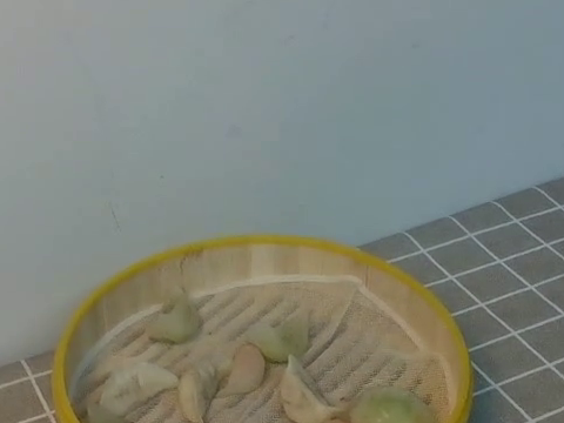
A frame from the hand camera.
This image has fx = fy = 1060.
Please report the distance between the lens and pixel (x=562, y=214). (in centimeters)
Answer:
94 cm.
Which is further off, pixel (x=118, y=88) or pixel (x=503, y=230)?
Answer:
Pixel (x=503, y=230).
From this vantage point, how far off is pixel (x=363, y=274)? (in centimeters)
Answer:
76 cm.
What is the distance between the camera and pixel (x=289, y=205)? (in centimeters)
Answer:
81 cm.
